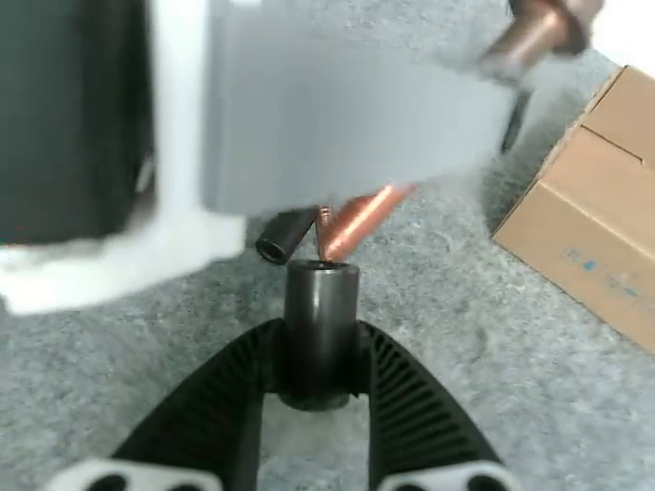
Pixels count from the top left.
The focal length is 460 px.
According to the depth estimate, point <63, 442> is 170 mm from the camera.
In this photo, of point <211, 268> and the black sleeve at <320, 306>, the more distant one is point <211, 268>.
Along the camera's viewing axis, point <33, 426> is 171 mm out.
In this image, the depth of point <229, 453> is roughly 79 mm.
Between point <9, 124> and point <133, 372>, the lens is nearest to point <9, 124>.
